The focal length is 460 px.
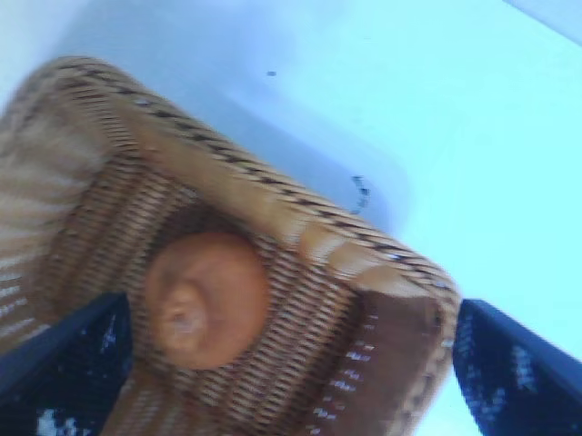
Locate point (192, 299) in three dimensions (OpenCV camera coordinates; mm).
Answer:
(-58, 52, 267)

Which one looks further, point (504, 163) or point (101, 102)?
point (504, 163)

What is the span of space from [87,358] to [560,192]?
0.339 metres

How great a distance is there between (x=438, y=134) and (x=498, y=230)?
8.1 centimetres

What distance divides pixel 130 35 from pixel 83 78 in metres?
0.105

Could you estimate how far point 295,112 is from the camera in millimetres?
336

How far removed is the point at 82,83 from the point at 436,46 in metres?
0.242

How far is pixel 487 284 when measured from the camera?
1.092 ft

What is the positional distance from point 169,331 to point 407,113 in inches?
8.63

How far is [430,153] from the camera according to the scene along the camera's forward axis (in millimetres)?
338

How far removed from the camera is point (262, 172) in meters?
0.251

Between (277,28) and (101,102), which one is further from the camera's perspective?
(277,28)

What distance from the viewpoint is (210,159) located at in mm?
255

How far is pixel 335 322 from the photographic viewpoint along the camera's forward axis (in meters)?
0.324

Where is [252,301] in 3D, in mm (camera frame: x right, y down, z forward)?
(-25, 57, 285)

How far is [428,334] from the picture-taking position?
254mm

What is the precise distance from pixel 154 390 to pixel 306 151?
192 millimetres

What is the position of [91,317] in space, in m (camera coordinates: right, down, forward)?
(-0.043, 0.024, 0.101)

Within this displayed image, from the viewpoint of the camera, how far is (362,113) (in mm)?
338

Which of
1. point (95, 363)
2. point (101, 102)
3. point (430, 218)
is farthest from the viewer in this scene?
point (430, 218)

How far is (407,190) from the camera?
335 mm

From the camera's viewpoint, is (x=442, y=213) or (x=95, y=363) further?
(x=442, y=213)

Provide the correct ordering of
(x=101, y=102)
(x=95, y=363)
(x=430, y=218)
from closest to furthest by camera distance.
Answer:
(x=95, y=363), (x=101, y=102), (x=430, y=218)
